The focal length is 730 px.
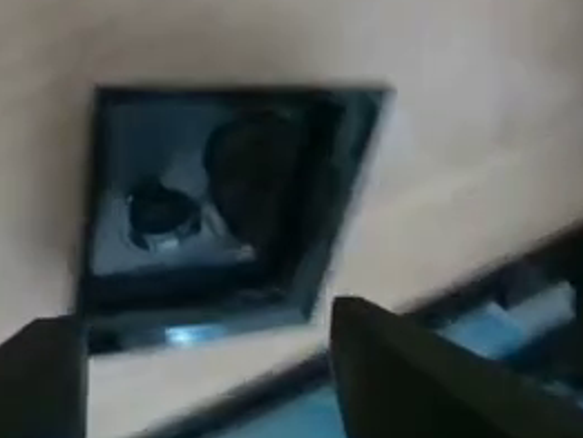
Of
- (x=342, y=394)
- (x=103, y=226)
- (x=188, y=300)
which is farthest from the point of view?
(x=188, y=300)

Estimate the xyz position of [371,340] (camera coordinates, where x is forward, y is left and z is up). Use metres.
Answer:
(0.094, -0.009, -0.015)

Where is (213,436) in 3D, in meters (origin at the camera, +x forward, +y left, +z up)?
(0.206, 0.023, -0.061)

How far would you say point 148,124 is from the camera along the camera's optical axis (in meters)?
0.13

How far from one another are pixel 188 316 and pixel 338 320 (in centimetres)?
6.4

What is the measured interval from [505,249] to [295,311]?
84 millimetres

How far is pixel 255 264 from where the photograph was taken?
167mm

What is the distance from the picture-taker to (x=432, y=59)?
0.17m

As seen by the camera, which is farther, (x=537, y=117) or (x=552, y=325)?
(x=552, y=325)

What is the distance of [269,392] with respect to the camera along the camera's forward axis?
21.3 centimetres

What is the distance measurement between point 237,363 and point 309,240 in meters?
0.05

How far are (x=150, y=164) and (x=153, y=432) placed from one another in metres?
0.09

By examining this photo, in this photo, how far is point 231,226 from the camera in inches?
6.19

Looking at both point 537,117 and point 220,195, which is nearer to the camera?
point 220,195

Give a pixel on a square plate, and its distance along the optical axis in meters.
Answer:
(231, 208), 0.154 meters

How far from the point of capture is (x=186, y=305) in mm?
162

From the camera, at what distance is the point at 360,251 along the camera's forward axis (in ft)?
0.65

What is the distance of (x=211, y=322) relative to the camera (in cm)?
16.6
